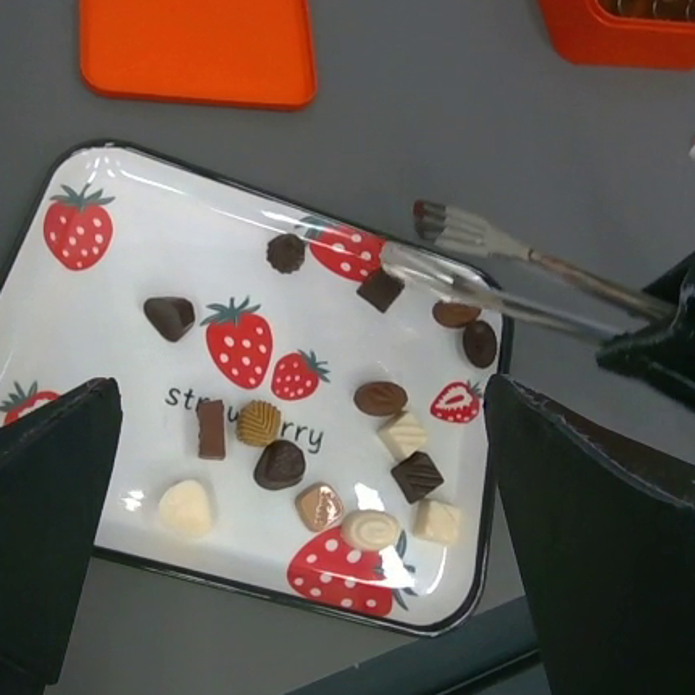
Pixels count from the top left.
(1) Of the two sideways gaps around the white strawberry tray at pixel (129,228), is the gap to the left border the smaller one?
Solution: yes
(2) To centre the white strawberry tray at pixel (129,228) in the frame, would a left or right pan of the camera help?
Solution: left
